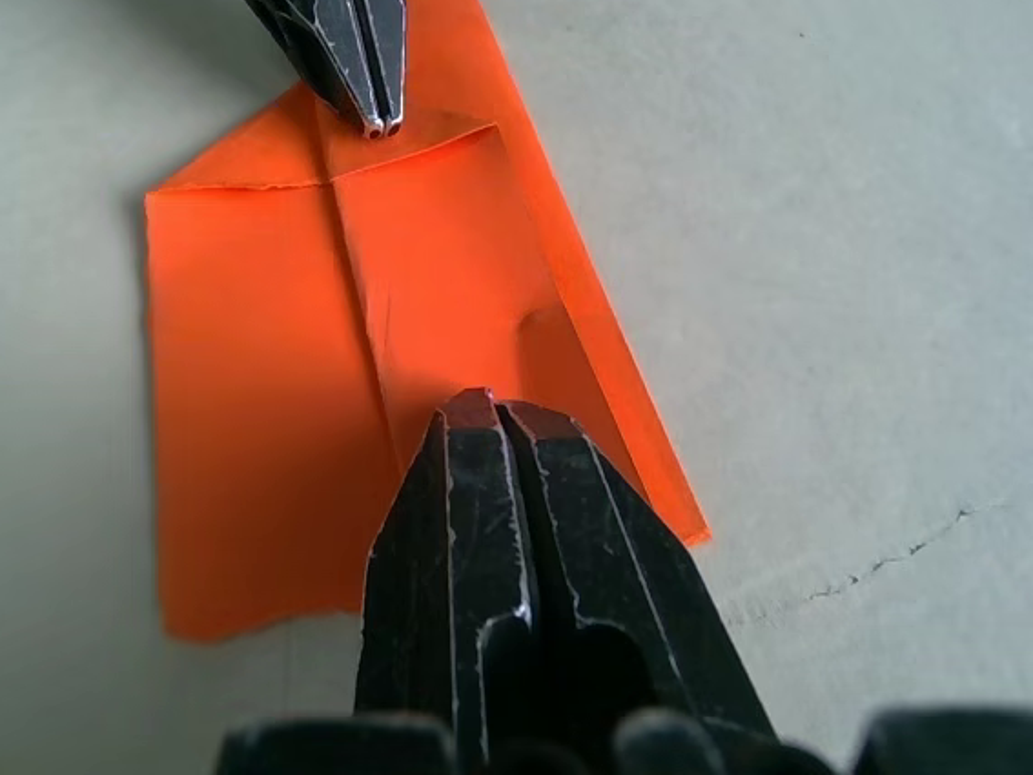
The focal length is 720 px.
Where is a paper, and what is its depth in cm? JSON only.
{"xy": [347, 281], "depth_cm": 11.4}
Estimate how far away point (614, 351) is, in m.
0.112
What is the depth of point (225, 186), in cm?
12.0
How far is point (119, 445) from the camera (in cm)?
9.8
